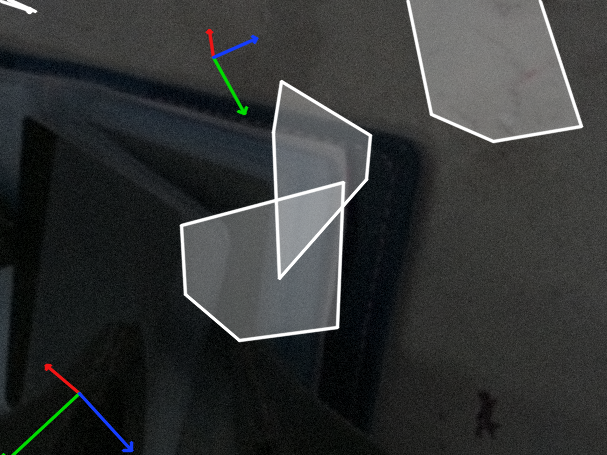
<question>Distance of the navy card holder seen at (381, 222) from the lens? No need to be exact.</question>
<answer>6 inches</answer>
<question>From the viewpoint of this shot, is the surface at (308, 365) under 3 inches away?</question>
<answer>No</answer>
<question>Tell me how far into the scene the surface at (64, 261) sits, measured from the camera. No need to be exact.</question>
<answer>7 inches</answer>
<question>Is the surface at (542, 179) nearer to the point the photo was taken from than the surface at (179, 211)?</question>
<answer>Yes</answer>
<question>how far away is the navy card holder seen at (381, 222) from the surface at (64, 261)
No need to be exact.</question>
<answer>3 inches</answer>
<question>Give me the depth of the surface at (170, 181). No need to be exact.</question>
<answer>6 inches</answer>
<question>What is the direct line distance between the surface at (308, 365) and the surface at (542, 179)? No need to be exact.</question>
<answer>2 inches</answer>
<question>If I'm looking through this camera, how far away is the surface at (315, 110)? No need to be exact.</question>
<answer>6 inches</answer>
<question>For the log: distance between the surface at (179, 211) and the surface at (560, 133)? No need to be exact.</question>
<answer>3 inches</answer>
